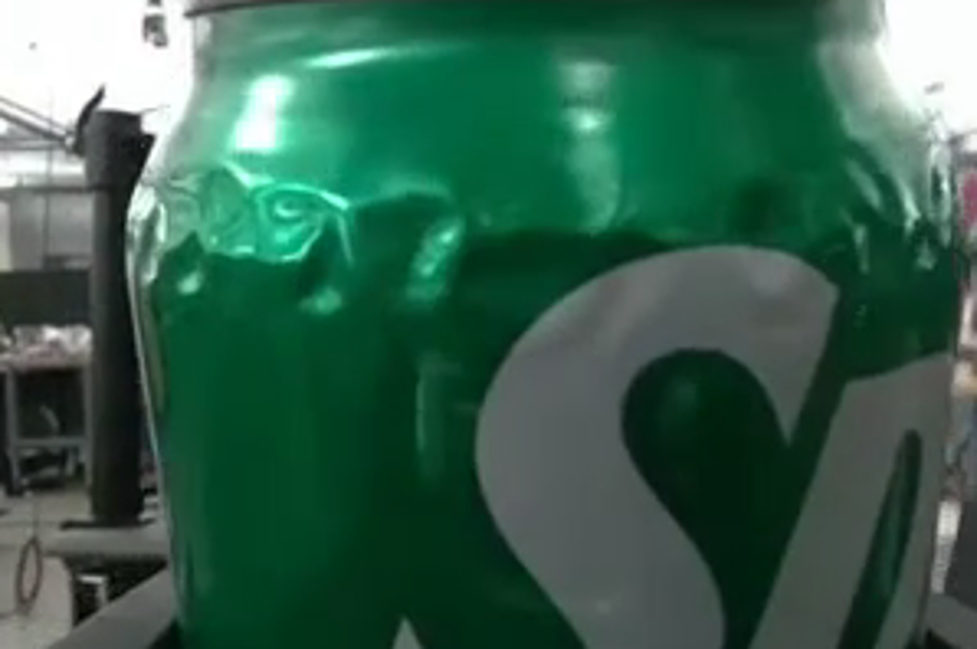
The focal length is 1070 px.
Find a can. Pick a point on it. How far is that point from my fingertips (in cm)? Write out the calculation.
Where the fingertips would meet: pixel (540, 618), depth ≈ 11.0 cm
Can: pixel (545, 260), depth ≈ 6.2 cm
Forward = object depth − fingertip depth = 6.2 − 11.0 = -4.8 cm
Right of the fingertips ≈ -0.4 cm
Down from the fingertips ≈ -2.9 cm
Straight-line distance = √(forward² + right² + down²) = √((-4.8)² + (-0.4)² + (-2.9)²) = 5.6 cm
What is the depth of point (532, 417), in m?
0.065
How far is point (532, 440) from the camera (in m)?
0.065
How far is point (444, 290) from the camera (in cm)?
6.3
